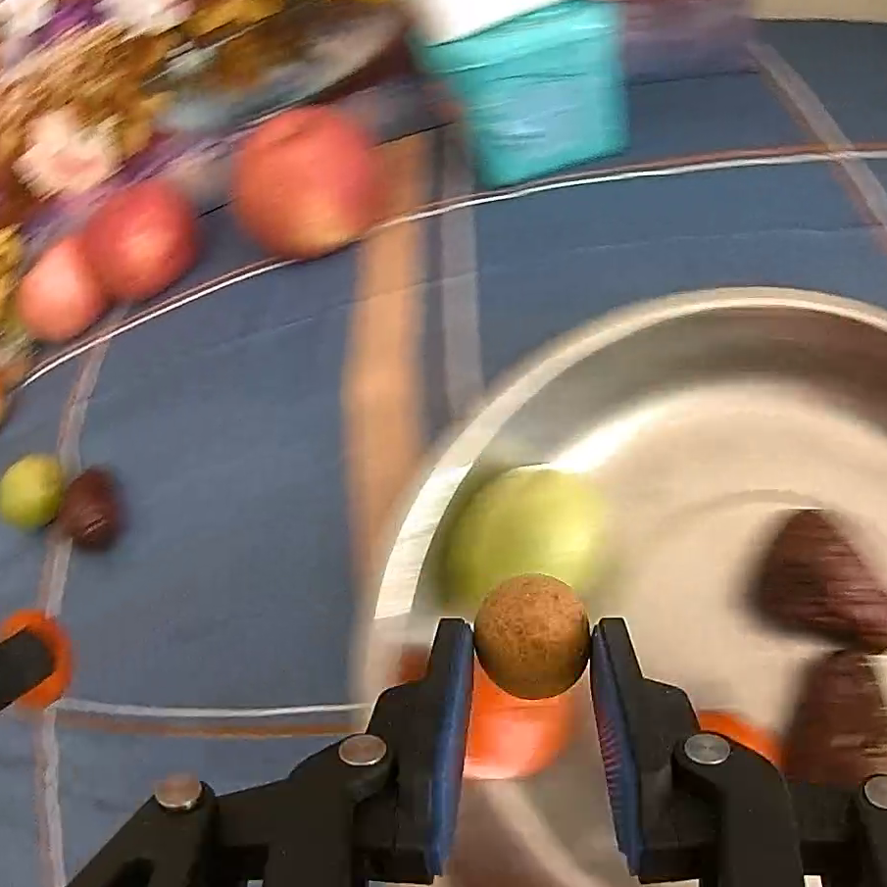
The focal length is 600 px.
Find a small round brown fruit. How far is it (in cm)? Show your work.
Position in the image: (529, 633)
Edge pixels: (531, 574), (531, 699)
Size in the image = 699 - 574 = 125 px
True size: about 2.5 cm
Distance from the camera = focal length * true size / size in the image = 600 * 2.5 / 125 = 12.0 cm
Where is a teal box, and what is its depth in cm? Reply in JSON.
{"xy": [535, 85], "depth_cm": 21.6}
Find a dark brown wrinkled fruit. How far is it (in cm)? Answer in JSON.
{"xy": [813, 580], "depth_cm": 14.6}
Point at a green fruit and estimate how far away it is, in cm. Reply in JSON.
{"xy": [28, 492], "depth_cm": 23.2}
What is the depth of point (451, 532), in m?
0.177
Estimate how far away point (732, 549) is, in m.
0.180
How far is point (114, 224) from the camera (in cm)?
25.9
